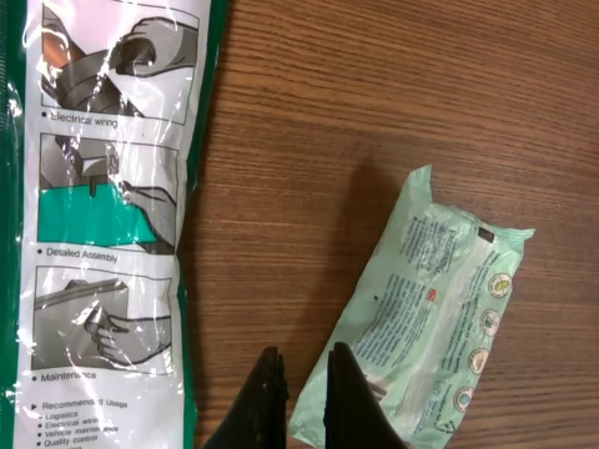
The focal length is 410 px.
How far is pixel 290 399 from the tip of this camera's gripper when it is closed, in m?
0.11

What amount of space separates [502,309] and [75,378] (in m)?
0.19

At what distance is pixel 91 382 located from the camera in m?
0.15

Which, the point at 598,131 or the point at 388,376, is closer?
the point at 388,376

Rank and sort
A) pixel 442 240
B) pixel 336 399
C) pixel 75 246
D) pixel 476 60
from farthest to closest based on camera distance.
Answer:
pixel 476 60
pixel 442 240
pixel 75 246
pixel 336 399

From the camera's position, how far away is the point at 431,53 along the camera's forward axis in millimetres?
188

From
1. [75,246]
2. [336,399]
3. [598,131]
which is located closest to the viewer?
[336,399]

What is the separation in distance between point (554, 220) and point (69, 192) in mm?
239

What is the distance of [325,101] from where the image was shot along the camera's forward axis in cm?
17.7

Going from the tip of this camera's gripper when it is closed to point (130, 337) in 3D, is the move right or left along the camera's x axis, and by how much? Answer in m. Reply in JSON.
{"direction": "left", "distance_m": 0.064}

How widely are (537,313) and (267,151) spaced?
0.592ft

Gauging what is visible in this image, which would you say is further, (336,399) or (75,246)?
(75,246)

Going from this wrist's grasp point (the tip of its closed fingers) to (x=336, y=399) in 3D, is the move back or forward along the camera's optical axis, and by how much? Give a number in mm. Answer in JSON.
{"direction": "back", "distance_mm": 27}

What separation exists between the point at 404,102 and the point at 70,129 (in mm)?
139

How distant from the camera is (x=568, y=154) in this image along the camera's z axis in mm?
220

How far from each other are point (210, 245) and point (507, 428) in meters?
0.20

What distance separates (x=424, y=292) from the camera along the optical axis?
6.70 inches

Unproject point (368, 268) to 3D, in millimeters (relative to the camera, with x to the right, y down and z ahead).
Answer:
(31, 20, 180)

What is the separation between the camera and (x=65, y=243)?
14.7 cm

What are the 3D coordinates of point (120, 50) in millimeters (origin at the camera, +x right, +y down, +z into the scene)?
(-61, -60, 139)

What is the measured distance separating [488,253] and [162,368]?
14.8cm

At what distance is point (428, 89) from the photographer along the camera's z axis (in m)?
0.19

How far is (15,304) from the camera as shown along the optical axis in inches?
5.71

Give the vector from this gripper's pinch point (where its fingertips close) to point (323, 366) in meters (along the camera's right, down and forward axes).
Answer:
(0.010, 0.028, 0.082)

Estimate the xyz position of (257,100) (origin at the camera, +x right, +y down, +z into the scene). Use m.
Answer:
(-0.017, -0.052, 0.169)

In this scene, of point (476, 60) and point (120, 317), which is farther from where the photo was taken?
point (476, 60)

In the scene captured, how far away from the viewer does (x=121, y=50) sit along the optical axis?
0.457 feet
